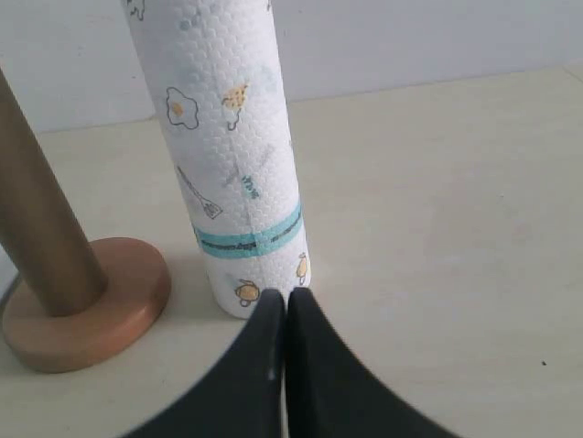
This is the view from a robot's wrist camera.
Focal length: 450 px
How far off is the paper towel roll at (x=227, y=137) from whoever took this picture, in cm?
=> ~26.1 cm
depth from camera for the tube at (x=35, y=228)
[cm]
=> ~31.1 cm
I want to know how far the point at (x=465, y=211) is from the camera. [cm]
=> ~41.9 cm
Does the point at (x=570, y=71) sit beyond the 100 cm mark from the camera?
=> no
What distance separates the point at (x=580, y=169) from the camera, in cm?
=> ~44.6 cm
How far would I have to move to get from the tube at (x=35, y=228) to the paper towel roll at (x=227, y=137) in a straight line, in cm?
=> ~15.6 cm
